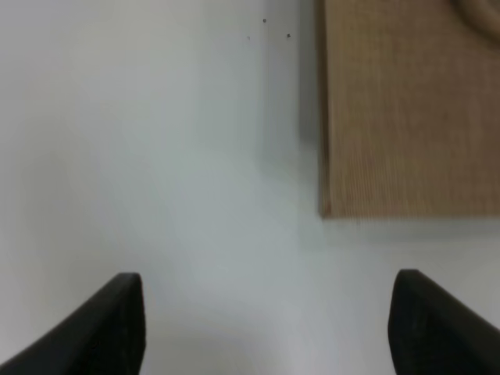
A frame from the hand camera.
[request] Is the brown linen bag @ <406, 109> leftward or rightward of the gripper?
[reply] right
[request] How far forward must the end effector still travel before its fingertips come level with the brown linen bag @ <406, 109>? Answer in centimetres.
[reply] ~24.5 cm
